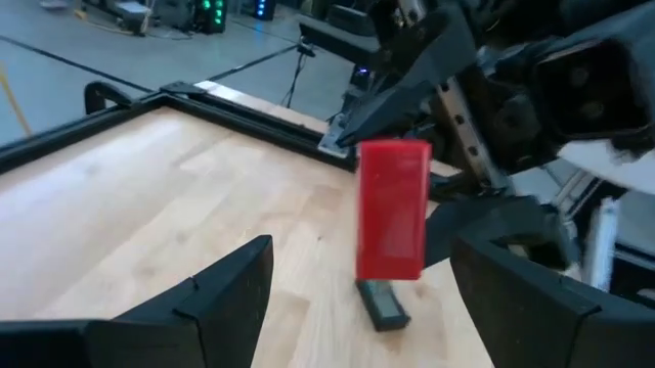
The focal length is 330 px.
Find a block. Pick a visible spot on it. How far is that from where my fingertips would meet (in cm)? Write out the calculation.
Where the fingertips would meet: pixel (361, 245), depth ≈ 11.0 cm
Block: pixel (391, 209), depth ≈ 13.3 cm
Forward = object depth − fingertip depth = 13.3 − 11.0 = 2.3 cm
Right of the fingertips ≈ 1.4 cm
Down from the fingertips ≈ -1.1 cm
Straight-line distance = √(forward² + right² + down²) = √(2.3² + 1.4² + (-1.1)²) = 2.9 cm
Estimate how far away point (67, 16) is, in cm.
329.0
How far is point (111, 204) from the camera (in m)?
0.35
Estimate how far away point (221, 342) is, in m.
0.07
